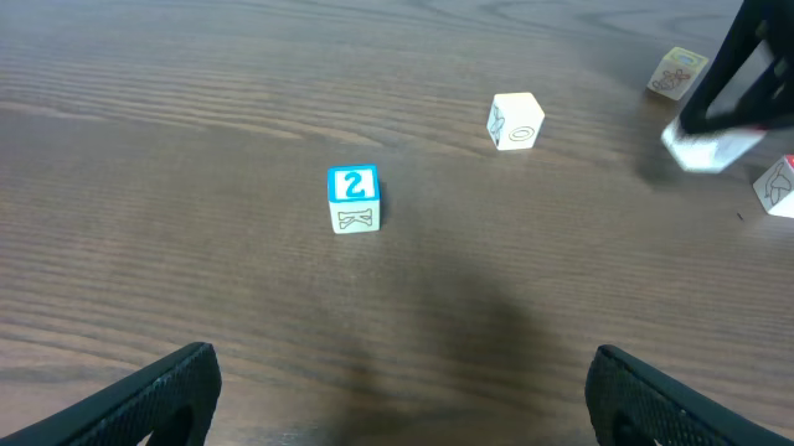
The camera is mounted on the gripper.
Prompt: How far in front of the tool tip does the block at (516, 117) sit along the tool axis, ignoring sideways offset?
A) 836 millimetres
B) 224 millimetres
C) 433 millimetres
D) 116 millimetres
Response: B)

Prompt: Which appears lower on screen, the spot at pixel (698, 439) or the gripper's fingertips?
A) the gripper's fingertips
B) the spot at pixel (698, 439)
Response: B)

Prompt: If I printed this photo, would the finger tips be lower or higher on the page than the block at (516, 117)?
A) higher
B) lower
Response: B)

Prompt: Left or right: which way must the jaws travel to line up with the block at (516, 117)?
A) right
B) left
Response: A)

